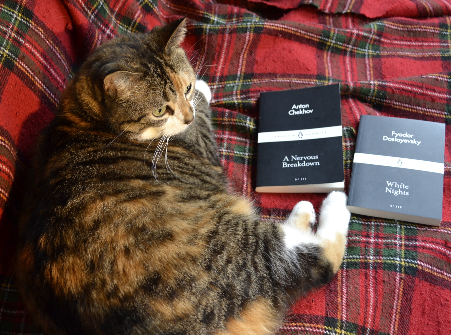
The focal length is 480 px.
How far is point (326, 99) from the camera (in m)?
0.63
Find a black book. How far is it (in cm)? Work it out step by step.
Location: (398, 170)
Opposite edges: (395, 118), (401, 220)
Size in pixels = sqrt((401 - 395)^2 + (220 - 118)^2) = 102 px
Actual size ≈ 12.6 cm
Distance from the camera = focal length * actual size / size in pixels = 480 * 12.6 / 102 = 59.3 cm
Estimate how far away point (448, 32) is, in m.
0.69
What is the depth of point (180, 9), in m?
0.74
